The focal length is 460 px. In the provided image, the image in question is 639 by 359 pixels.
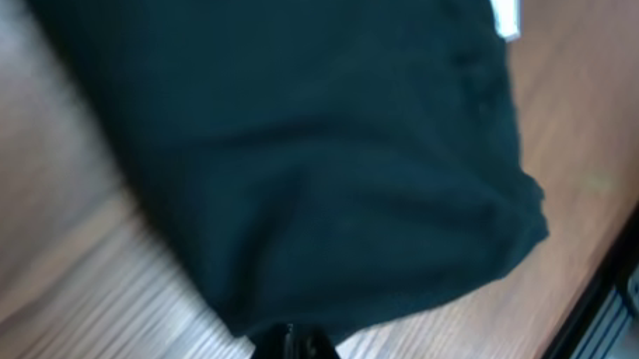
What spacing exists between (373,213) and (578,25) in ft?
0.694

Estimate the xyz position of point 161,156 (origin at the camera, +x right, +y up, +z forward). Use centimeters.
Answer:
(-6.6, 1.0, 18.9)

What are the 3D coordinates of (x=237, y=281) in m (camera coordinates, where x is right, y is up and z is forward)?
(-0.040, -0.049, 0.218)

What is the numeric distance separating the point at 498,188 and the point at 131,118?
23.1 centimetres

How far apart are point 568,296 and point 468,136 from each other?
208 millimetres

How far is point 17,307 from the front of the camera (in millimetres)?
172

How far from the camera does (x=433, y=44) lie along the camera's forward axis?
0.255 metres

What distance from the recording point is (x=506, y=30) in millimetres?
285

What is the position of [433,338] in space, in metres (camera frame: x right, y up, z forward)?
(0.078, -0.109, 0.312)

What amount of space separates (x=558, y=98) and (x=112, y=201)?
304 millimetres

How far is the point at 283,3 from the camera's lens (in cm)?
20.4

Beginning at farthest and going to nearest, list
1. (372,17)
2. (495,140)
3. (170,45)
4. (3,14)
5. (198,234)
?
(495,140), (372,17), (198,234), (170,45), (3,14)

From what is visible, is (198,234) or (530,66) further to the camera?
(530,66)

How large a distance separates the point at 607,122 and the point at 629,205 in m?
0.097

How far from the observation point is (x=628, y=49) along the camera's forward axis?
0.368 m

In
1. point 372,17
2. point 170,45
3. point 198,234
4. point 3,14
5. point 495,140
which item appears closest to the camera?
point 3,14

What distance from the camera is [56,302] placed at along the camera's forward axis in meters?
0.180

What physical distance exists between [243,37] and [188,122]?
44 mm

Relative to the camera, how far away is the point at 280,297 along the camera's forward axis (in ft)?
0.756

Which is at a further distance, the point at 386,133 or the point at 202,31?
the point at 386,133

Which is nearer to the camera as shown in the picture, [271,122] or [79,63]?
[79,63]

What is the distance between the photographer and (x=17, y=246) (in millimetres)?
169

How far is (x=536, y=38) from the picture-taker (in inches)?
12.04
